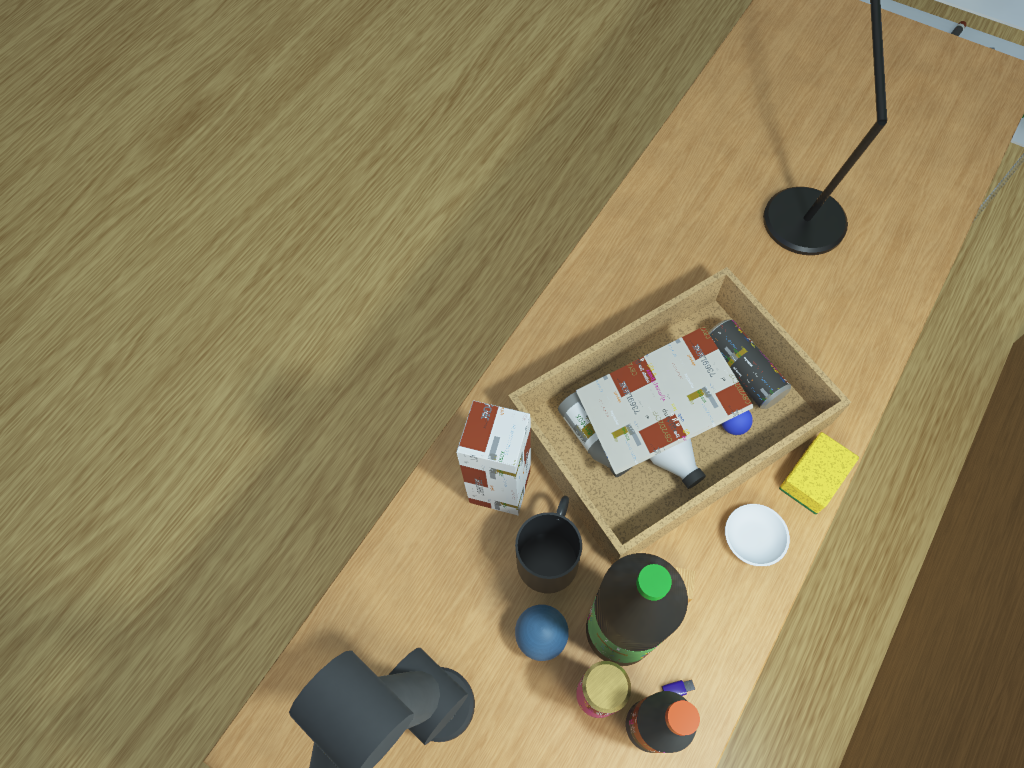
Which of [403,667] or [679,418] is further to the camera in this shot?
[679,418]

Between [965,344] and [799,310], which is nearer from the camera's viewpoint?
[799,310]

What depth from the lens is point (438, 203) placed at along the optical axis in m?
2.19

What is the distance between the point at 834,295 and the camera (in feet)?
3.90

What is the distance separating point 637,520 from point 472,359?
99.9 centimetres

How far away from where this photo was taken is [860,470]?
181.7 centimetres

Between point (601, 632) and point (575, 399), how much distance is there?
338 mm

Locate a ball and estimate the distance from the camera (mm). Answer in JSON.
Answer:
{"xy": [541, 632], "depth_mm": 921}

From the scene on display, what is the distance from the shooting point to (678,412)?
99.8 centimetres

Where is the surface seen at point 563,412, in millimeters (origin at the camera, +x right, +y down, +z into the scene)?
(72, 40, 1077)

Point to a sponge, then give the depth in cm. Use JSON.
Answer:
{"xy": [819, 473], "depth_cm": 102.6}

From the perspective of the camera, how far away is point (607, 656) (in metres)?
0.92

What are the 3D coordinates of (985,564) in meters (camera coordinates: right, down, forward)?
(0.866, 0.330, 1.406)

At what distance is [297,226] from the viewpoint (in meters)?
2.17

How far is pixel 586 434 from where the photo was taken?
1.05 metres

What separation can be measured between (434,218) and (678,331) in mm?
1173

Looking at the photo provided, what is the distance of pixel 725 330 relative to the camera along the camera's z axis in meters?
1.10

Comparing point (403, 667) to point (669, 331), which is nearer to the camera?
point (403, 667)

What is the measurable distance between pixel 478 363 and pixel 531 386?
922mm
